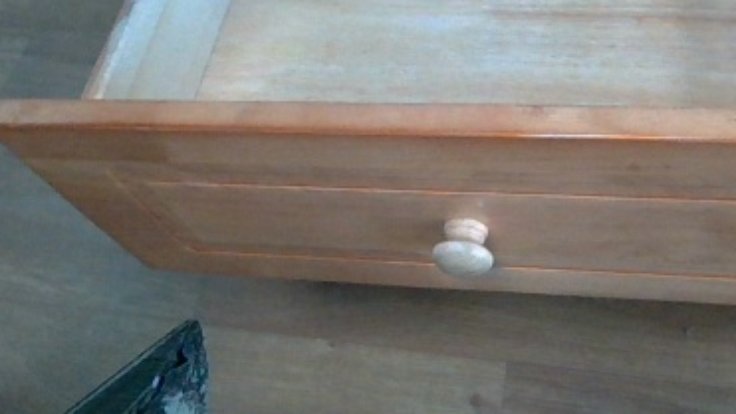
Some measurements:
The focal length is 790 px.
how far ahead along the gripper direction is the drawer seen at column 508, row 125
Give it in cm. 16.2 centimetres
